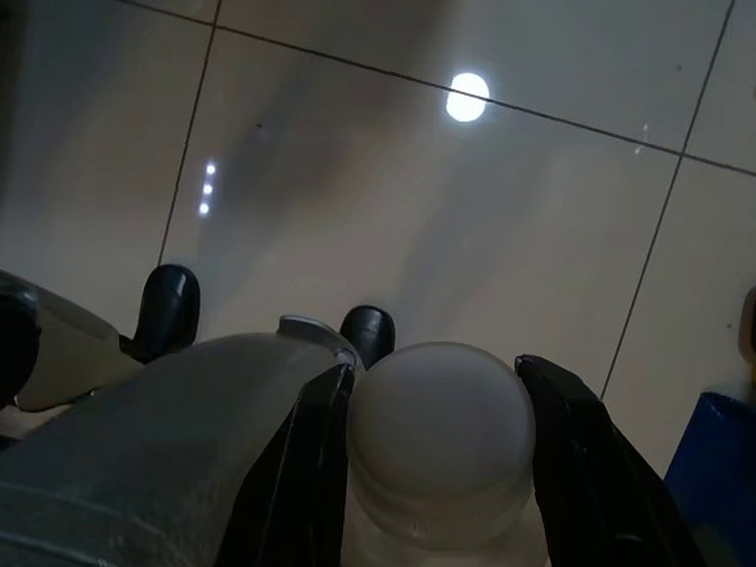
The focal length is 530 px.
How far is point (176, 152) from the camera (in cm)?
62.5
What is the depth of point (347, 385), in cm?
10.3
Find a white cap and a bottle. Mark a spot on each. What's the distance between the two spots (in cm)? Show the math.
White cap: at (440, 427), depth ≈ 9.2 cm
Bottle: at (440, 523), depth ≈ 9.0 cm
Difference in the image plane ≈ 1.6 cm
Depth difference = 9.2 - 9.0 = 0.2 cm
Straight-line distance = sqrt(difference in the image plane^2 + depth difference^2) = sqrt(1.6^2 + 0.2^2) = 1.6 cm
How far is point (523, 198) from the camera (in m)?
0.608
